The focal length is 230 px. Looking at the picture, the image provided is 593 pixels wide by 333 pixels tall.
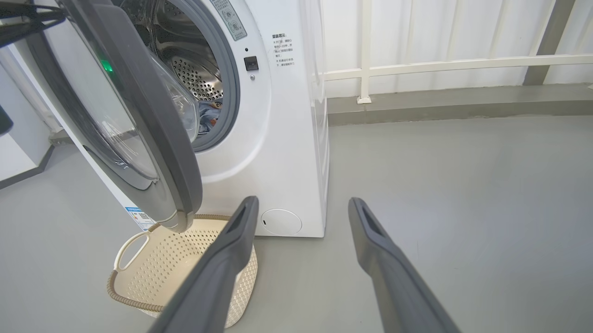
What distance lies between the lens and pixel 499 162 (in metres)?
0.777

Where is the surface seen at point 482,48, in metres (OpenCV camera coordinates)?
(0.869, -0.548, 1.017)

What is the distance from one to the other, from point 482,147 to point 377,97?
0.545 m

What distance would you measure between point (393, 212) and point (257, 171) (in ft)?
1.379

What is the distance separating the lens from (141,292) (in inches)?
19.67

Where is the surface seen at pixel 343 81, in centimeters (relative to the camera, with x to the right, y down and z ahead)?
(24.2, -43.4, 116.6)

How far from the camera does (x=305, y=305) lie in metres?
0.474

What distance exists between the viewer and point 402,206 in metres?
0.671

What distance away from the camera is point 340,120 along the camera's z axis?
115.4 centimetres

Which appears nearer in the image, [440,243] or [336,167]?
[440,243]

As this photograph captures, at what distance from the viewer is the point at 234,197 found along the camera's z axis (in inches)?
21.53

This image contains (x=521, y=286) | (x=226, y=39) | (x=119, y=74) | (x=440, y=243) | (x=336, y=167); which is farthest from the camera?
(x=336, y=167)

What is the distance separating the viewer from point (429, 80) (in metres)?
1.175

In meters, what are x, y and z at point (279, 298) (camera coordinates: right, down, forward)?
(-0.036, 0.293, 0.496)

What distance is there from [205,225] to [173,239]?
0.102 metres

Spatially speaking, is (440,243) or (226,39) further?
(440,243)

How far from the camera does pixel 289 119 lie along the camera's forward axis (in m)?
0.411

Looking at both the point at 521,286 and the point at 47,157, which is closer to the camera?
the point at 521,286

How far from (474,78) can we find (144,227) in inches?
62.90

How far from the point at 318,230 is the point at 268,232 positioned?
13.6 centimetres

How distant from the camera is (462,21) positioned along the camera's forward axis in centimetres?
97.2

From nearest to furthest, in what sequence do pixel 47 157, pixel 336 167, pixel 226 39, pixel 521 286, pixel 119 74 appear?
pixel 119 74 → pixel 226 39 → pixel 521 286 → pixel 336 167 → pixel 47 157

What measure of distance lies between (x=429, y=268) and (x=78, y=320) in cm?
83.2
